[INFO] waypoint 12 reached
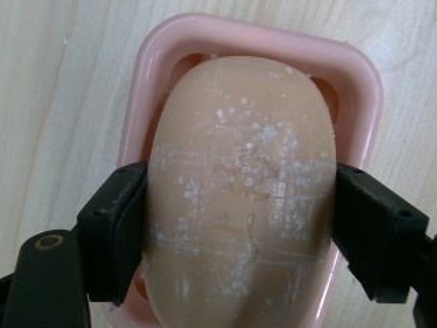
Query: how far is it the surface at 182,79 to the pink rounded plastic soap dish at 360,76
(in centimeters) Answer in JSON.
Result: {"value_cm": 6.0}
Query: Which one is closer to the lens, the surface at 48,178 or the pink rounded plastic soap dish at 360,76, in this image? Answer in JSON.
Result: {"value": "pink rounded plastic soap dish at 360,76"}
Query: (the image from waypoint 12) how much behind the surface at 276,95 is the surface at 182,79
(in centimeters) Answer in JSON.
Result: {"value_cm": 2.1}
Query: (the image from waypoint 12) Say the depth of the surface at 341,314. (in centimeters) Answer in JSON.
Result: {"value_cm": 14.5}
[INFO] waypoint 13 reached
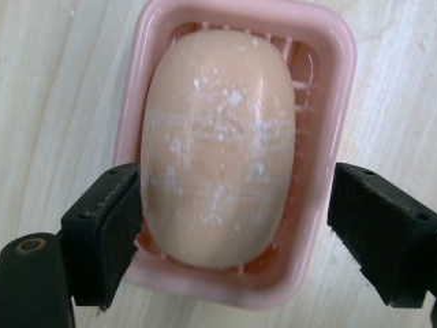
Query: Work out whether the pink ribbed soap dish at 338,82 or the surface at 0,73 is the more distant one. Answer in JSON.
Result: {"value": "surface at 0,73"}
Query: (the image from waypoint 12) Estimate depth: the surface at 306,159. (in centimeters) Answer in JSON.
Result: {"value_cm": 7.8}
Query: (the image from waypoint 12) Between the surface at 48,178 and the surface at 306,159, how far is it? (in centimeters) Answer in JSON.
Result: {"value_cm": 11.7}
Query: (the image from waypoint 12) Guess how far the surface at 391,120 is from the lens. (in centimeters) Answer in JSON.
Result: {"value_cm": 13.1}
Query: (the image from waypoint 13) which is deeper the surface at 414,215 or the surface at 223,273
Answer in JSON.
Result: {"value": "surface at 223,273"}
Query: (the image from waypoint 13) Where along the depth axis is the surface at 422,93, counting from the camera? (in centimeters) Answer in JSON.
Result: {"value_cm": 14.0}
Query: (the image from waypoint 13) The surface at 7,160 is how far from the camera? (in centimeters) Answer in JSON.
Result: {"value_cm": 15.0}
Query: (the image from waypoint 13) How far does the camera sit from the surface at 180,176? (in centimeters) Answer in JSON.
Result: {"value_cm": 10.4}
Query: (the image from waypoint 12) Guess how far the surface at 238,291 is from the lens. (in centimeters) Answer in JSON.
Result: {"value_cm": 7.5}
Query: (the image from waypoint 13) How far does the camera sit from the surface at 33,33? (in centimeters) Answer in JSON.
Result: {"value_cm": 14.1}
